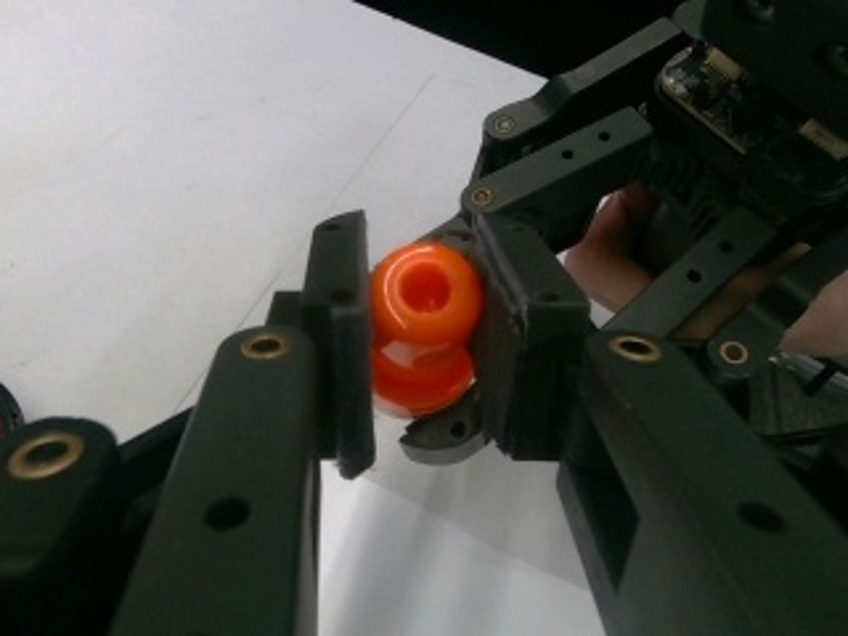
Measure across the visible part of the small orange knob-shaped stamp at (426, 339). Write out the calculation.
Actual size ≈ 3.2 cm
Edges: (426, 245), (426, 412)
Apparent size = 412 − 245 = 167 px
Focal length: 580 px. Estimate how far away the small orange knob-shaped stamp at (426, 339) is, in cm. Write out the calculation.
Depth = focal length × actual size ÷ apparent size = 580 × 3.2 ÷ 167 = 11.1 cm
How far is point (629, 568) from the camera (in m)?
0.066
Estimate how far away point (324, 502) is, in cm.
18.8
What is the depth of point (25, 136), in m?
0.262
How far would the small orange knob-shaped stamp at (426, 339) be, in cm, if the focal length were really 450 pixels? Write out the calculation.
Depth = focal length × actual size ÷ apparent size = 450 × 3.2 ÷ 167 = 8.6 cm
